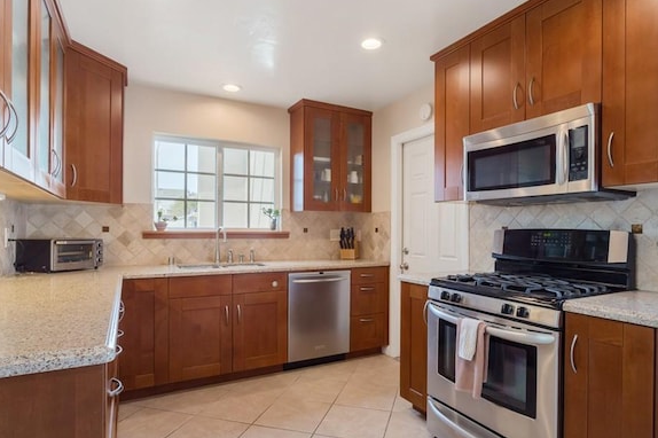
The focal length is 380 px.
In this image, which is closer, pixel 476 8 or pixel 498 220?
pixel 476 8

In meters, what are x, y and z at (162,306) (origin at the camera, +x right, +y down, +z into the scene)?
(-1.23, 0.65, 2.82)

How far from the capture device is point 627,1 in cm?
164

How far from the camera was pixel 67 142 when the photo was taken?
8.66 ft

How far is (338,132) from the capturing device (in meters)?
3.92

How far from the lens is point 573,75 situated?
1.84 meters

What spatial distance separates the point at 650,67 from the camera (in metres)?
1.57

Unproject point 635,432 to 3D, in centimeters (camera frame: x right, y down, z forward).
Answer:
(113, 79, 136)

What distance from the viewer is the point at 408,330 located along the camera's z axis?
2.53 metres

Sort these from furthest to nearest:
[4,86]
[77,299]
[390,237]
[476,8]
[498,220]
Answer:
[390,237] → [498,220] → [476,8] → [77,299] → [4,86]

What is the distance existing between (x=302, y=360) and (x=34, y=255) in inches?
84.3

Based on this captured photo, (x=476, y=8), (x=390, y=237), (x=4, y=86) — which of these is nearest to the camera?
(x=4, y=86)

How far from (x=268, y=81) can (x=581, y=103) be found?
2.33 metres

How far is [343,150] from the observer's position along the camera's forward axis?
3940 millimetres

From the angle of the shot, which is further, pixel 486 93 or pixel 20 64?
pixel 486 93

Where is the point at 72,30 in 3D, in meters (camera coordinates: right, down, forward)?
(-1.61, -1.19, 2.45)

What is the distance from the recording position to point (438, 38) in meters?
2.46

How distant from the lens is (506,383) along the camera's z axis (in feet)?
5.84

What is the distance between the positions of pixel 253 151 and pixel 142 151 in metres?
1.04

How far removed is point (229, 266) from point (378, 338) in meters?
1.59

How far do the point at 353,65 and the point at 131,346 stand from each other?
8.63 ft

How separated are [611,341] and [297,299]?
2.34 meters

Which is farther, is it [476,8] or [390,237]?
[390,237]
